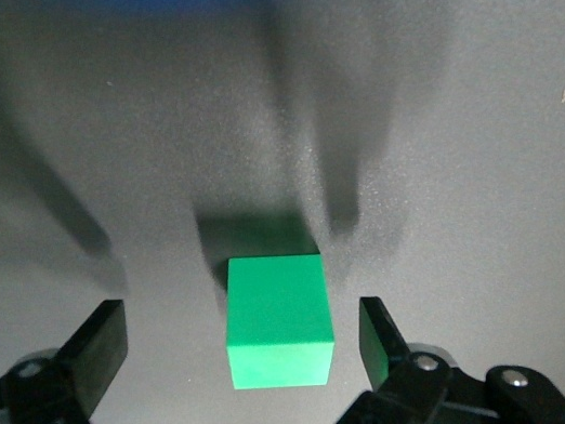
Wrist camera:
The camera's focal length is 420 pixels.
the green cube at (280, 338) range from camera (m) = 0.13
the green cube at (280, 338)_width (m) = 0.03
